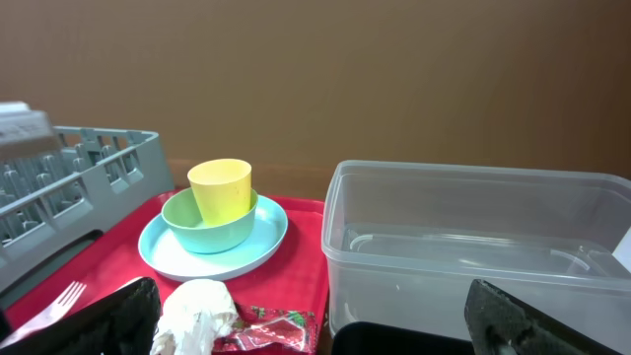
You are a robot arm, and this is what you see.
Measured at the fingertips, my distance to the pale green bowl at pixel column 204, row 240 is 0.296m.
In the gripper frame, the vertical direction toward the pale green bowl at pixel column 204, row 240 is down.
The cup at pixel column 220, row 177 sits 0.320m from the gripper's fingertips.
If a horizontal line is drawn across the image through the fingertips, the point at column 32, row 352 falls below it.
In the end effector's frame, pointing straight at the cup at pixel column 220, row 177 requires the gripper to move down.
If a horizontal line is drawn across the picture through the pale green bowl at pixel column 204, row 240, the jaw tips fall below it.
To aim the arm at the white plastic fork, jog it 0.251m left and 0.176m down.
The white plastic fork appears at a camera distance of 0.311m.
